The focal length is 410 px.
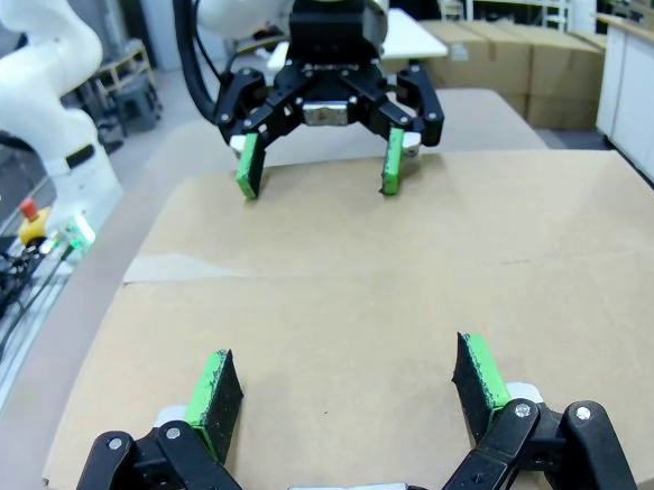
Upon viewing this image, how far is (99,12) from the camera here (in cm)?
364.1

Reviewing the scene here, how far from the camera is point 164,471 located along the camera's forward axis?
0.281 ft

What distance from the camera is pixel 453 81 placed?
2216 millimetres

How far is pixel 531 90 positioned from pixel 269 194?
259.9 cm

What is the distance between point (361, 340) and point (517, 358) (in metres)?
0.06

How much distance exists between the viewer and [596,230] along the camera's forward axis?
0.20 meters

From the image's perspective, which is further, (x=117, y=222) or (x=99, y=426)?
(x=117, y=222)

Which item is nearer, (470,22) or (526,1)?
(470,22)

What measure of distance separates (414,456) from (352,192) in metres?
0.17

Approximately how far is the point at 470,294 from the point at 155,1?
5.61 meters

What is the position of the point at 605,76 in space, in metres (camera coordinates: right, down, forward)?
(1.823, -1.126, 2.087)

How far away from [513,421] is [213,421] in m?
0.08

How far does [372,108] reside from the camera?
0.28 metres

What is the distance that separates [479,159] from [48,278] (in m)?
0.68

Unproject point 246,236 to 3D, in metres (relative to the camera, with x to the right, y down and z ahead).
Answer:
(-0.046, -0.005, 0.230)

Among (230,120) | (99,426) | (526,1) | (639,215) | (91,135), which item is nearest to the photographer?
(99,426)

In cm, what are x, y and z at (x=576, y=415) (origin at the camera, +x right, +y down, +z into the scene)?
(5.9, 4.0, 7.9)

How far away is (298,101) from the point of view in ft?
0.98

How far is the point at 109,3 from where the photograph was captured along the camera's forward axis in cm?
380.7

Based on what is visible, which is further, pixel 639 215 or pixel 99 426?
pixel 639 215

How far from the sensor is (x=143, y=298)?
0.20m

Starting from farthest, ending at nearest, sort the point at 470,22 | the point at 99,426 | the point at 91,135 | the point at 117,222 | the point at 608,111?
the point at 470,22
the point at 608,111
the point at 91,135
the point at 117,222
the point at 99,426

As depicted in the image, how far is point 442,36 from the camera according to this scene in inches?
86.32
